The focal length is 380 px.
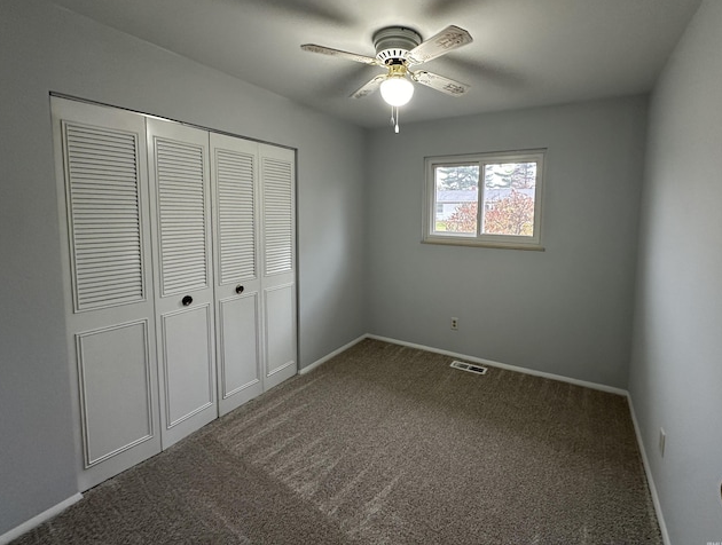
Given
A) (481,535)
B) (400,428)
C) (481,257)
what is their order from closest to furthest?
(481,535) → (400,428) → (481,257)

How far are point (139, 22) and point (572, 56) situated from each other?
2406 millimetres

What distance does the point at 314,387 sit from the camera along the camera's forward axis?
3.33 meters

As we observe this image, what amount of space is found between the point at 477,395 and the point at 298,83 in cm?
285

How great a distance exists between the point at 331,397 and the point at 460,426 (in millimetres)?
1046

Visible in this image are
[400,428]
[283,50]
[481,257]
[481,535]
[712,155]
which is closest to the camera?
[712,155]

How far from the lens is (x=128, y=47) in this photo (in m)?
2.06

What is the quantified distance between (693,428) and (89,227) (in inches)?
114

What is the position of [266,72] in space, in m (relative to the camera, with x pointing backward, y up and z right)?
(-2.55, 1.35, -0.64)

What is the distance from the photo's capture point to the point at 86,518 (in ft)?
6.14

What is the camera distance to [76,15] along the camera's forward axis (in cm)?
184

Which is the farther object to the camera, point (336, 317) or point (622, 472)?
point (336, 317)

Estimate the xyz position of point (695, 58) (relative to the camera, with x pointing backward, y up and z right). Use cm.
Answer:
(-175, 98, 153)

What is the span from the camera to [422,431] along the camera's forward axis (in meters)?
2.69

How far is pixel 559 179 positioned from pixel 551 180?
2.5 inches

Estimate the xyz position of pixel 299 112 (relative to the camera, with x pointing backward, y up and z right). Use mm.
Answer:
(-3276, 1385, -532)

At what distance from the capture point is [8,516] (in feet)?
5.67

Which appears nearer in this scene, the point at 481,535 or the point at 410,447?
the point at 481,535

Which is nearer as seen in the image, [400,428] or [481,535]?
[481,535]

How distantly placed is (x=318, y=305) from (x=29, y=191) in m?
2.44

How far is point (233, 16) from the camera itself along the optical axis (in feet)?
6.01

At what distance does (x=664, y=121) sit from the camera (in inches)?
92.8

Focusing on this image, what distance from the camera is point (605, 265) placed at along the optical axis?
10.4ft
